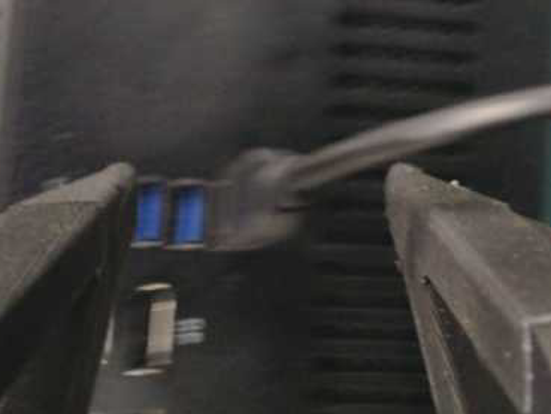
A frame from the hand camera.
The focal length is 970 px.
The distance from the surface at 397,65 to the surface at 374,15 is 11 mm.
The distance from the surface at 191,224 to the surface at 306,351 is 35 mm.
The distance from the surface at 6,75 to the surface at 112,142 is 24 mm.
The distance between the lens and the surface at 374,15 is 197 mm.
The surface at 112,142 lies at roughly 189 mm from the camera.
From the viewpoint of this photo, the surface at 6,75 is 186 mm away.
